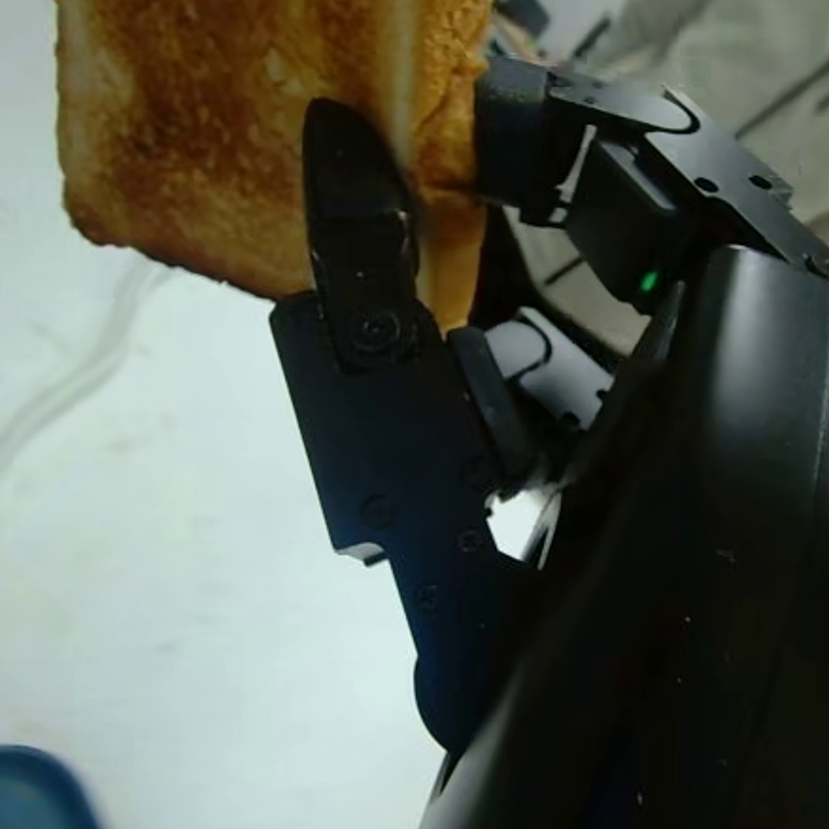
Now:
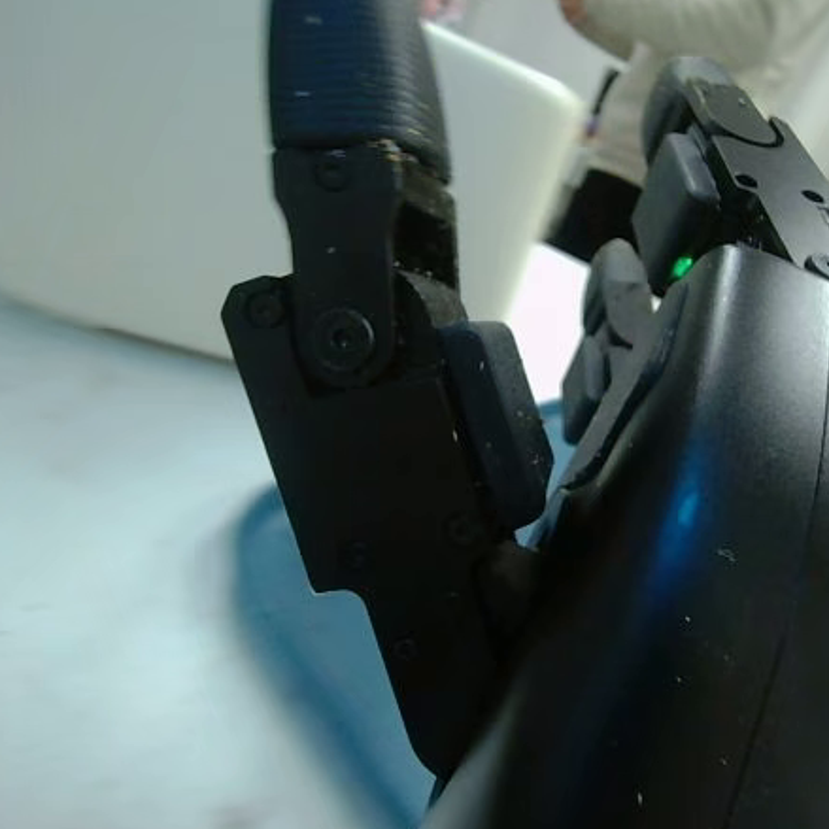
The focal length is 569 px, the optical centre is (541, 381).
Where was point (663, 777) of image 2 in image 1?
on the gripper
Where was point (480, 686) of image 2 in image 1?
on the gripper
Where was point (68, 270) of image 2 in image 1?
out of view
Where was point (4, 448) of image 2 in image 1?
out of view
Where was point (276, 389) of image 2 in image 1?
on the gripper
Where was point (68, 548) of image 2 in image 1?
out of view
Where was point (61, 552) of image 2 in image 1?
out of view
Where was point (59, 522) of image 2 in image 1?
out of view
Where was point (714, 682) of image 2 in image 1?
on the gripper
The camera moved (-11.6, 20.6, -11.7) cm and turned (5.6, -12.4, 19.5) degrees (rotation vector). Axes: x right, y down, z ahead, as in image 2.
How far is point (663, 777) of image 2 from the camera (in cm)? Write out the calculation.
Match in image 1: it moves with the camera, so can't triangulate
Estimated depth ~ 5.5 cm
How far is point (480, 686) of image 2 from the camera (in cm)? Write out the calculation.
Match in image 1: it moves with the camera, so can't triangulate
Estimated depth ~ 7.4 cm
